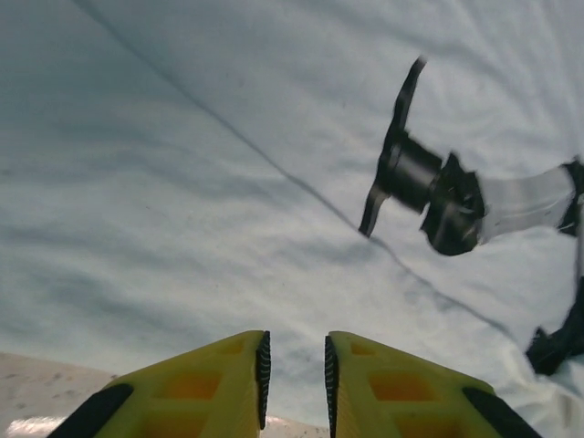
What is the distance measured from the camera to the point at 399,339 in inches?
8.75

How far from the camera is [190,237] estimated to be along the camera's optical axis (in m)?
0.16

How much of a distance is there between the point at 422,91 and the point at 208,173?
5.40 inches

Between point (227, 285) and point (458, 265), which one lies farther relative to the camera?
point (458, 265)

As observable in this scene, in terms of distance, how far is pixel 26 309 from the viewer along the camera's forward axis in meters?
0.14

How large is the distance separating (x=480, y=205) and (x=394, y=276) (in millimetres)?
83

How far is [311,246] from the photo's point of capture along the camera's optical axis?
19.0 centimetres

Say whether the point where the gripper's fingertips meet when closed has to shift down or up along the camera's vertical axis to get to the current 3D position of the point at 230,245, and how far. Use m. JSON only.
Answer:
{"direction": "up", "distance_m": 0.021}

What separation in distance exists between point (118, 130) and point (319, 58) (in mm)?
103

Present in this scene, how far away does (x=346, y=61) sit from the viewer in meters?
0.19

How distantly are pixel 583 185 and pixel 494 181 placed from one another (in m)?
0.11

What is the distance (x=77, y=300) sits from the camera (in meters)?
0.15

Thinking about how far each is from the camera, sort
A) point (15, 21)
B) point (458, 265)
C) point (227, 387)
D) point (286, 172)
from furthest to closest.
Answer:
1. point (458, 265)
2. point (286, 172)
3. point (15, 21)
4. point (227, 387)

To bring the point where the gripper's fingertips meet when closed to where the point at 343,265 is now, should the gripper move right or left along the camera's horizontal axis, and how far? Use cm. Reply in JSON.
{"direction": "right", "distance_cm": 2.8}

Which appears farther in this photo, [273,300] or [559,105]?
[559,105]

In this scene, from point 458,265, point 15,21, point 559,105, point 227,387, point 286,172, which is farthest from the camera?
point 559,105

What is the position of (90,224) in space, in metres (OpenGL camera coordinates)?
(-0.083, -0.003, -0.146)

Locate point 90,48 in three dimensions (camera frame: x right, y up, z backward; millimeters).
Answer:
(-80, 67, -140)

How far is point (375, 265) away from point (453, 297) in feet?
0.24

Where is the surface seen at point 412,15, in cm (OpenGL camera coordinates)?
(6.9, 11.7, -20.2)

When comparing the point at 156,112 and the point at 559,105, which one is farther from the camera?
the point at 559,105

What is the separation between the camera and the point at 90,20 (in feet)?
0.46

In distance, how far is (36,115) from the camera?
13.5 centimetres

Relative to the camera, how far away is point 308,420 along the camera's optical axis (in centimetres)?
20.0

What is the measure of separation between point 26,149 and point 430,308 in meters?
0.23

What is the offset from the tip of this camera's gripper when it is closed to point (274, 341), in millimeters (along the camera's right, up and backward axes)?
(-11, -30, -93)

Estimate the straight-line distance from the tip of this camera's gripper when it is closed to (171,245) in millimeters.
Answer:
90
